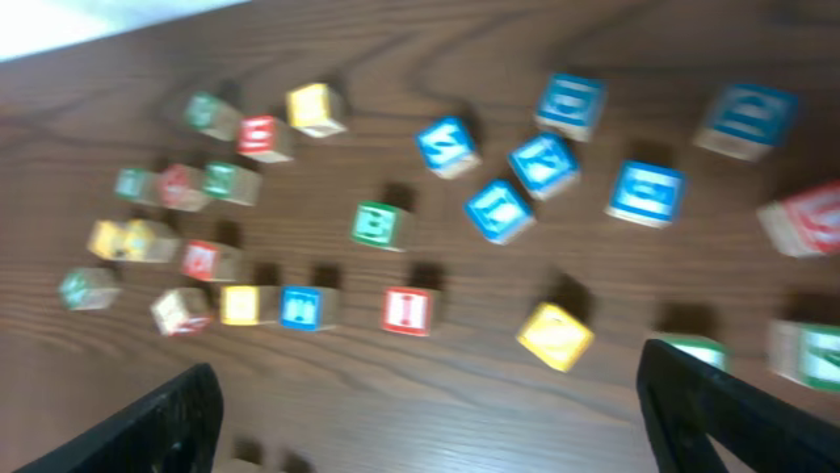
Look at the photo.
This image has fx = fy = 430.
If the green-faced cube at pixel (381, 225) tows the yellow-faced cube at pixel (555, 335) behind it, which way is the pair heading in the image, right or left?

left

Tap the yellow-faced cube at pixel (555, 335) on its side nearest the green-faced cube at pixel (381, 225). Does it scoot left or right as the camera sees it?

right

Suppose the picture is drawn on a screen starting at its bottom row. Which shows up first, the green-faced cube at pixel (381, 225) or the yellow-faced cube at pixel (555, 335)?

the yellow-faced cube

